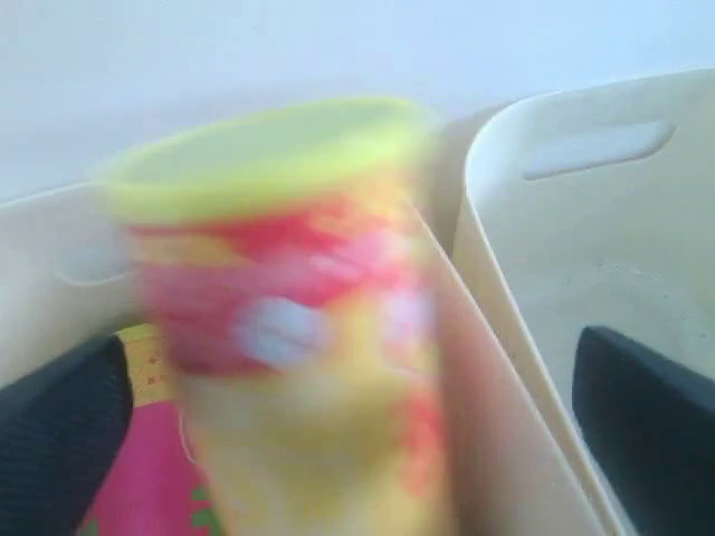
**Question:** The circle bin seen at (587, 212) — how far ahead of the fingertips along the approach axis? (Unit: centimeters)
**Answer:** I'd say 17.9 centimeters.

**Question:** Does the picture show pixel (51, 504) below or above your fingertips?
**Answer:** In the picture, pixel (51, 504) is below the fingertips.

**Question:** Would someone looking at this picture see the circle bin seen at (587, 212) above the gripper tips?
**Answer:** Yes.

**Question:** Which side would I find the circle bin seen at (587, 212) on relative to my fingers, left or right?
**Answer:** Should be right.

